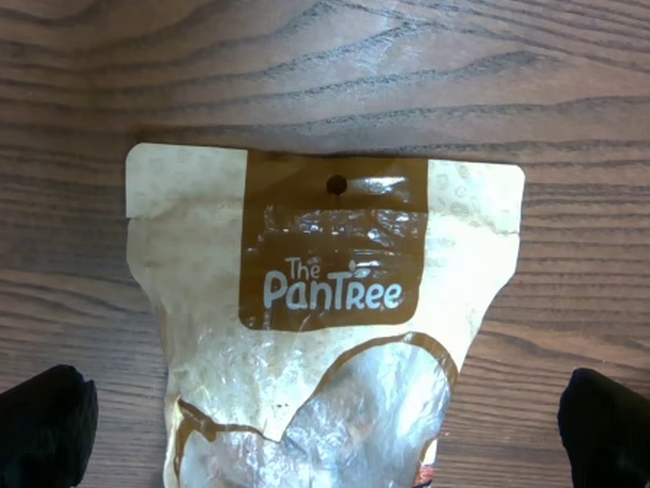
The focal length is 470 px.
range to the packet near (321, 265) from gripper tips ... 3.2 in
